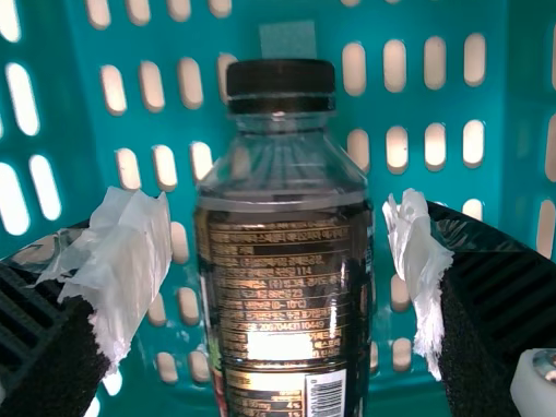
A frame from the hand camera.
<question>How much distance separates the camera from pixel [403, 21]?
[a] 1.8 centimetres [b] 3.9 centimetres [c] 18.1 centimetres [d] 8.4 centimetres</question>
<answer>c</answer>
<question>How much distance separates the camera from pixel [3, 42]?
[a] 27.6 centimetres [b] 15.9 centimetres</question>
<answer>b</answer>
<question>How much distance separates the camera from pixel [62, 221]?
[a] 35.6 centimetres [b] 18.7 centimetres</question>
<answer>b</answer>
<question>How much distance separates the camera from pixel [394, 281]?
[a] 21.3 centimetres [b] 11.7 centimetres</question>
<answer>a</answer>
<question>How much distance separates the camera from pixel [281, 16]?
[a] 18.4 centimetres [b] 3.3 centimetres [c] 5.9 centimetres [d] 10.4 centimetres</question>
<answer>a</answer>
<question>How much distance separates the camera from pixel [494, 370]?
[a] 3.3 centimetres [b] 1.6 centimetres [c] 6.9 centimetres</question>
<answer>c</answer>
